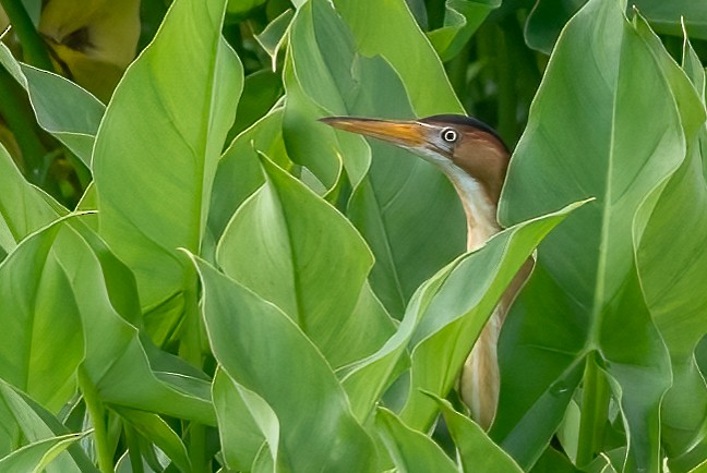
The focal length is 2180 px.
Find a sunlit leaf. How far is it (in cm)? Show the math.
Pixel: (304, 266)
Edges: (252, 196), (370, 353)
Span in the image = √((370 - 252)² + (353 - 196)²) = 196 px
True span ≈ 8.1 cm
Distance from the camera = focal length × true span / span in the image = 2180 × 8.1 / 196 = 90.1 cm
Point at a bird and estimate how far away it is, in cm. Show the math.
Pixel: (479, 204)
Edges: (438, 114), (488, 428)
Span in the image = √((488 - 438)² + (428 - 114)²) = 318 px
True span ≈ 16.3 cm
Distance from the camera = focal length × true span / span in the image = 2180 × 16.3 / 318 = 111.7 cm
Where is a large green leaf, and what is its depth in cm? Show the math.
Pixel: (445, 323)
Edges: (362, 416), (574, 205)
Span in the image = √((574 - 362)² + (416 - 205)²) = 299 px
True span ≈ 11.7 cm
Distance from the camera = focal length × true span / span in the image = 2180 × 11.7 / 299 = 85.3 cm
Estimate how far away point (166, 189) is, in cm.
95.6
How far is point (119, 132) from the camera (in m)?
0.941
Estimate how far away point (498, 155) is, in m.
1.163
